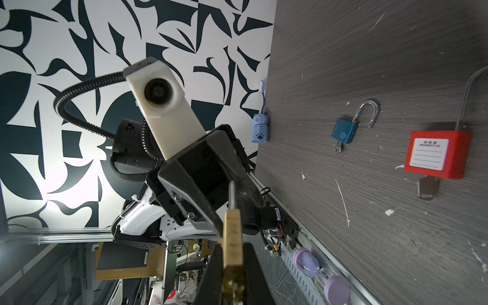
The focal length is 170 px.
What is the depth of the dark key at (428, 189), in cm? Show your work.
Real span ≈ 2.6 cm
Endpoints: (428, 176), (428, 200)
Apparent span = 200 − 176 = 24 px
Depth = focal length × real span ÷ apparent span = 170 × 2.6 ÷ 24 = 18.4 cm
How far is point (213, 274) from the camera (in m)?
0.070
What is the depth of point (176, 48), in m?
0.655
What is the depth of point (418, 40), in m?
0.217
